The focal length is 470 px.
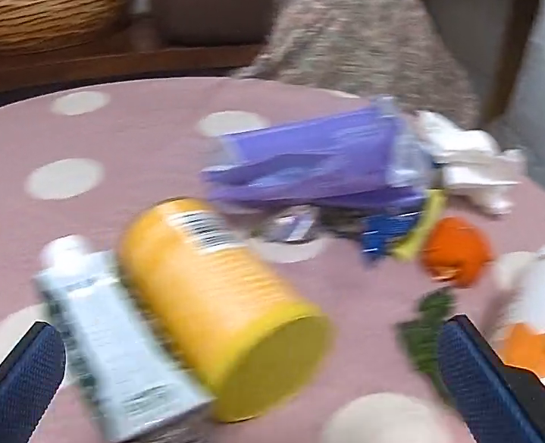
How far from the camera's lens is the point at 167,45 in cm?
73.2

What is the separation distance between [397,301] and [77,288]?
0.197 m

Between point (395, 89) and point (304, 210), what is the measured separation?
64.1cm

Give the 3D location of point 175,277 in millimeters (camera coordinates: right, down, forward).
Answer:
(-45, 27, 215)

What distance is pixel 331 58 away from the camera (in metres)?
0.798

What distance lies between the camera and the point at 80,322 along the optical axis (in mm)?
203

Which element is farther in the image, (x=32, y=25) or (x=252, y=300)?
(x=32, y=25)

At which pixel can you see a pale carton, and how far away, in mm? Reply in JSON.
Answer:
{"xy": [116, 356], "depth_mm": 191}

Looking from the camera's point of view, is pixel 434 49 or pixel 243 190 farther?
pixel 434 49

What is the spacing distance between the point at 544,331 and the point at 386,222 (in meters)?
0.139

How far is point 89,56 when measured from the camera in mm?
678

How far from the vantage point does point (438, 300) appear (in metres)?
0.280

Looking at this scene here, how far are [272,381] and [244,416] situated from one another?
25mm

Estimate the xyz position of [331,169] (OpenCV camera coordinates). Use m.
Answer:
(0.036, -0.031, 0.279)

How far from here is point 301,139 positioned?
36.3cm

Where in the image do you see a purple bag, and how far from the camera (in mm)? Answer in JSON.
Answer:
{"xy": [308, 160], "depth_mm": 281}

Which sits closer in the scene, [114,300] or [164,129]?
[114,300]

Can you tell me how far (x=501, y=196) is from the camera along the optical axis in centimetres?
36.0

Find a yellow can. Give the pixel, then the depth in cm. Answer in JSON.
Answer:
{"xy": [223, 307], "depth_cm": 19.7}

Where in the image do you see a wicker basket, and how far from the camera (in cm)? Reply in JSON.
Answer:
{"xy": [45, 0], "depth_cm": 62.9}

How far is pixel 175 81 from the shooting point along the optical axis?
22.86 inches
